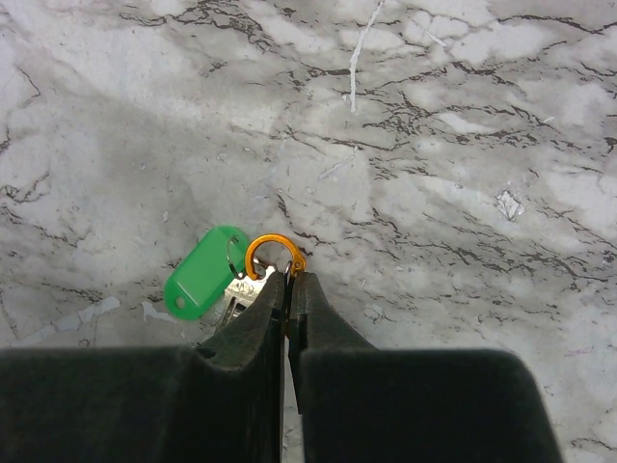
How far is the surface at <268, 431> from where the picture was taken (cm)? Approx. 6.5 centimetres
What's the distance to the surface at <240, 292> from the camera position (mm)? Approx. 163 millimetres
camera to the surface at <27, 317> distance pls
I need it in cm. Approx. 18.0 centimetres
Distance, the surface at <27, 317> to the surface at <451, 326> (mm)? Approx. 195 millimetres
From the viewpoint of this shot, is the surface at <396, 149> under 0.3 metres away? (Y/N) Y
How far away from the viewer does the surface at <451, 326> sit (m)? Approx. 0.156 metres
